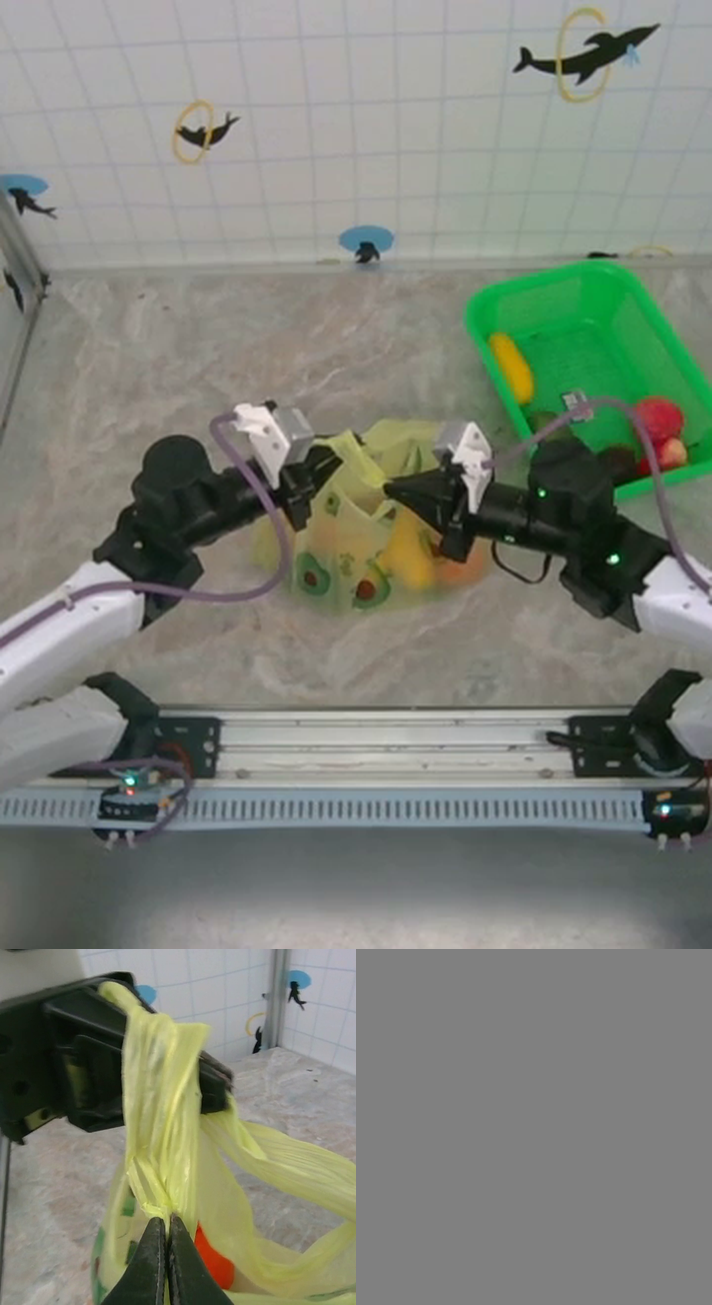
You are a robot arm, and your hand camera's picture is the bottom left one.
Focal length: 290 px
What depth would a depth sensor at the camera report for point (82, 1202)?
42 centimetres

Range to point (237, 1010)?
77 centimetres

From where this photo was taken, how far away is point (50, 1186)?
45 centimetres

Is point (327, 982) at a shallower depth than point (265, 1237)?
No

Point (218, 1039) from point (82, 1202), distance?
57 centimetres

